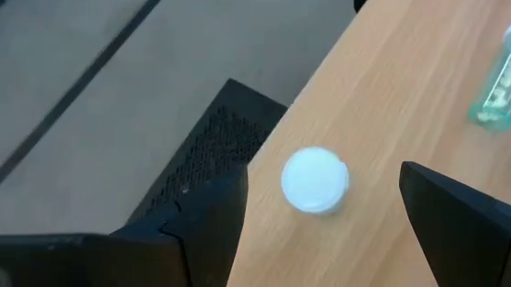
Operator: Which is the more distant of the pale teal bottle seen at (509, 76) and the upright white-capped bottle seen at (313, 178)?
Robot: pale teal bottle
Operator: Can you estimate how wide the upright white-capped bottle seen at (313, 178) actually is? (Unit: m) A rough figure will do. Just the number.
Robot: 0.03
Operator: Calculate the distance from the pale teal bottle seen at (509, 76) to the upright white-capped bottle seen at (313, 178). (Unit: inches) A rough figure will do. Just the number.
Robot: 6
